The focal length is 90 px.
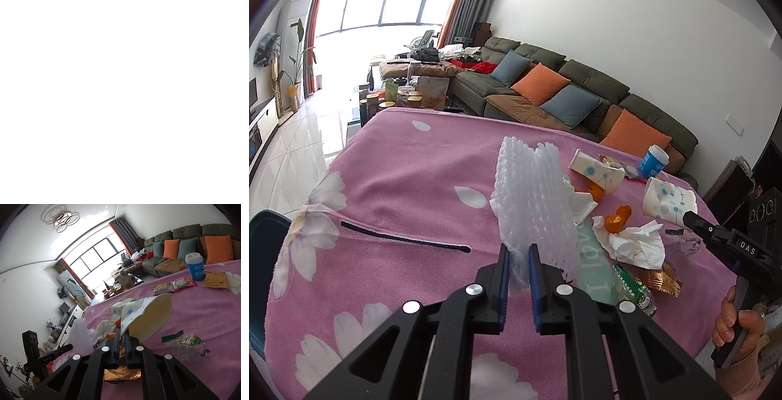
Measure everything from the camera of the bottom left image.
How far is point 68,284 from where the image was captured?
9.288 feet

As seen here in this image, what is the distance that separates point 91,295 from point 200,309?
3693mm

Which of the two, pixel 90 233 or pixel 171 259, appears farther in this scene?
pixel 90 233

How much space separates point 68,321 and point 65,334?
407 mm

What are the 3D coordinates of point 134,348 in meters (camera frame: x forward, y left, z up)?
(0.083, -0.012, -0.039)

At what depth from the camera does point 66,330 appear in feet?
5.911

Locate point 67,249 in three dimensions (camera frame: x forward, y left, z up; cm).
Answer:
(238.2, 192.0, 207.4)

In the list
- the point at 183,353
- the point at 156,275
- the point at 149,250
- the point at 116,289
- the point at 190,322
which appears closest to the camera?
the point at 183,353

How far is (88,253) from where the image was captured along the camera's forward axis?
3795 mm

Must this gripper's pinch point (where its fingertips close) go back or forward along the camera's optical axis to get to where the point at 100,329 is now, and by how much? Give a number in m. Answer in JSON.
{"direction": "forward", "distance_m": 0.119}

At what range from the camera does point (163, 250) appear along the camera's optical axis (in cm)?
141.7

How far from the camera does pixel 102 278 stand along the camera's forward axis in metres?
4.424

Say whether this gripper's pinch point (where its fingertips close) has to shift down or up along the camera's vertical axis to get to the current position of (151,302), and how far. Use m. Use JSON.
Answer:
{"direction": "up", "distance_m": 0.044}

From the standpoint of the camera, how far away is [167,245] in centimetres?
118.6

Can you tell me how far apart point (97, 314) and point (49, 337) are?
189.1 centimetres

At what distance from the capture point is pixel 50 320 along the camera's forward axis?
177.5 cm

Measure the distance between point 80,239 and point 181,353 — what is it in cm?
371.5

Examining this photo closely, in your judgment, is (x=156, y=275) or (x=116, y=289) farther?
(x=156, y=275)

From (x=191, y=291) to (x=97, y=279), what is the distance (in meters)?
4.718

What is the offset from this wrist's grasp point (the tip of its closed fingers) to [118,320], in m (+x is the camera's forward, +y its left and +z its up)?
(0.099, 0.009, 0.006)

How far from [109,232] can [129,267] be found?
9.473 feet

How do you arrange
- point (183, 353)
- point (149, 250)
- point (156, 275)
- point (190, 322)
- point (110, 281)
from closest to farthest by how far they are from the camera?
point (183, 353)
point (190, 322)
point (156, 275)
point (149, 250)
point (110, 281)

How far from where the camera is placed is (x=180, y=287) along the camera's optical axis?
204 millimetres

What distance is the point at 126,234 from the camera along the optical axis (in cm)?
253.1

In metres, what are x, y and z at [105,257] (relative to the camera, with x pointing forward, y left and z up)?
(4.059, 0.816, 2.507)

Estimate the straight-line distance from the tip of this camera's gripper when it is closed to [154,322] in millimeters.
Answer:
52
